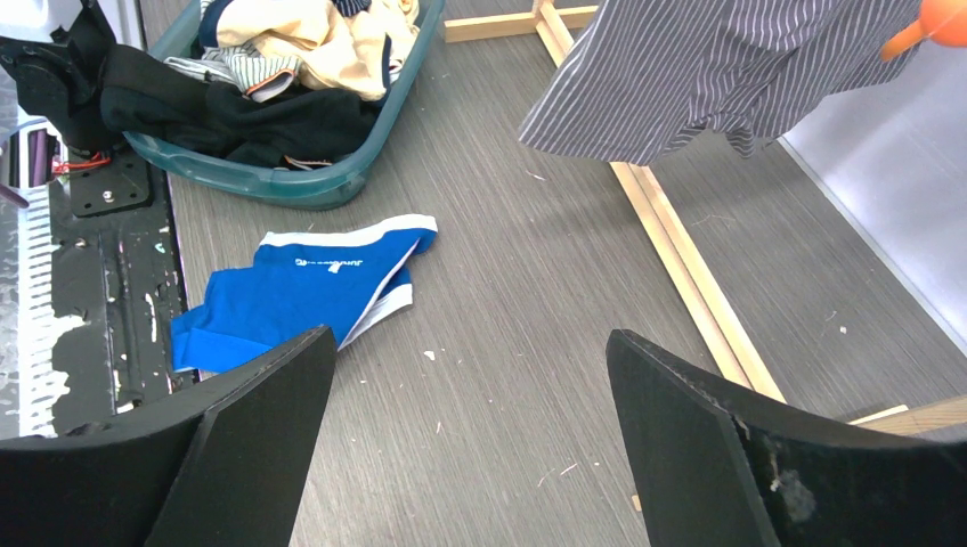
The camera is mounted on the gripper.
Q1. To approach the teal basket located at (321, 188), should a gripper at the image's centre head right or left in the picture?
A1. left

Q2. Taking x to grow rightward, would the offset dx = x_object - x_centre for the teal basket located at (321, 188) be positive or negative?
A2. negative

